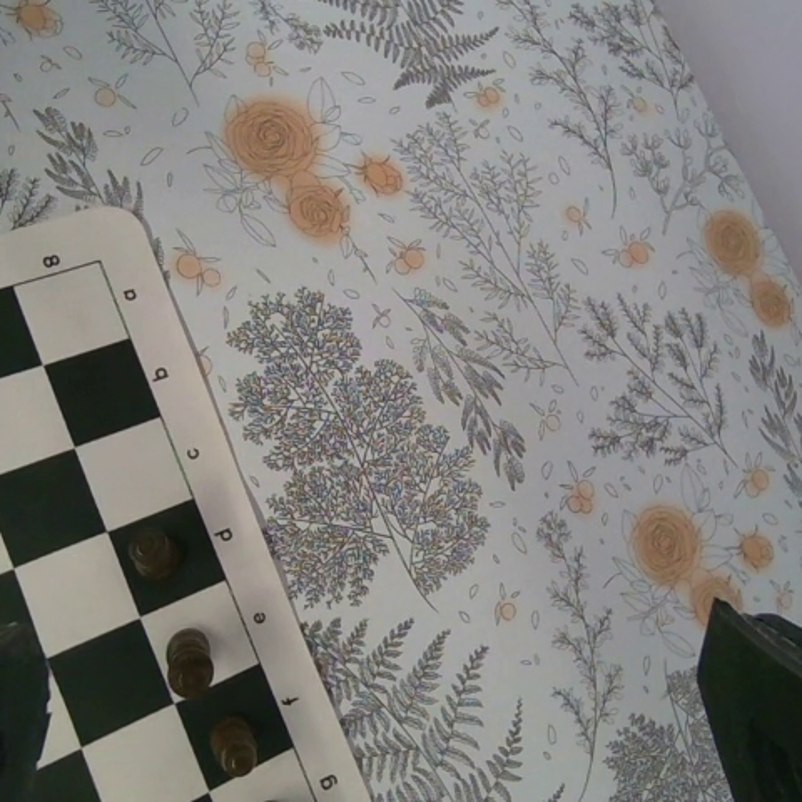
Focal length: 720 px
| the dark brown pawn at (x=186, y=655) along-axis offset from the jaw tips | 12.6 centimeters |
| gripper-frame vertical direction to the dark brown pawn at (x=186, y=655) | down |
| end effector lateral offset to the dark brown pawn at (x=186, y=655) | left: 7.5 centimeters |
